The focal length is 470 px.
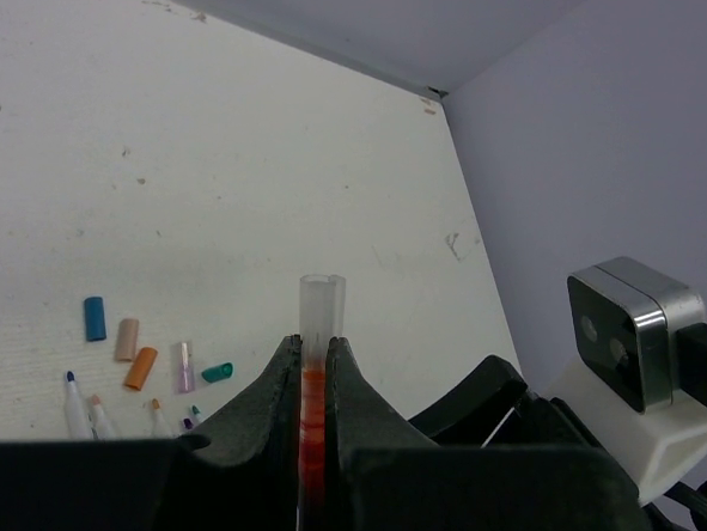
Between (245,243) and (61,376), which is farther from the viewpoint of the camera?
(245,243)

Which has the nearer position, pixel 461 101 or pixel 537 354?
pixel 537 354

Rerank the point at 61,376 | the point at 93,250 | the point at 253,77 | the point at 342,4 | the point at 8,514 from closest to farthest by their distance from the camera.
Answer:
the point at 8,514
the point at 61,376
the point at 93,250
the point at 253,77
the point at 342,4

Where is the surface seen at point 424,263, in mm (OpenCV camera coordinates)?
(94, -2, 625)

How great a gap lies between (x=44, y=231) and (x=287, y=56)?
360 mm

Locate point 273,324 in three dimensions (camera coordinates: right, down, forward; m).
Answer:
(-0.075, 0.055, 0.433)

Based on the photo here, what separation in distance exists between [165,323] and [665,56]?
70.4 cm

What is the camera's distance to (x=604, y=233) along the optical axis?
0.677m

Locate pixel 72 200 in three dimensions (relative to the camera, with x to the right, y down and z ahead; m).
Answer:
(-0.211, -0.049, 0.346)

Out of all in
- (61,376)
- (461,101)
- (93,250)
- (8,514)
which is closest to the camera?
(8,514)

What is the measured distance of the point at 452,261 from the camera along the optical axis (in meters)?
0.676

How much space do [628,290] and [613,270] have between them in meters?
0.015

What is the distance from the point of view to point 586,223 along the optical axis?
0.694 meters

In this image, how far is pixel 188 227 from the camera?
40.5cm

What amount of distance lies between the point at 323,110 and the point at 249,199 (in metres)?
0.188

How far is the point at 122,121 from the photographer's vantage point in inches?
15.50

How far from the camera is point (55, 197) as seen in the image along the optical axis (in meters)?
0.339

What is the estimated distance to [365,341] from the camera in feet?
1.666

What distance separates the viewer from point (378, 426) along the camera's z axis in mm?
81

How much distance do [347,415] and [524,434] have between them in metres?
0.116

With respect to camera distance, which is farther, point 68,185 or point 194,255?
point 194,255

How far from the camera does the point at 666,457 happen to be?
15.0 centimetres

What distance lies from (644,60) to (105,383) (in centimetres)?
75.2
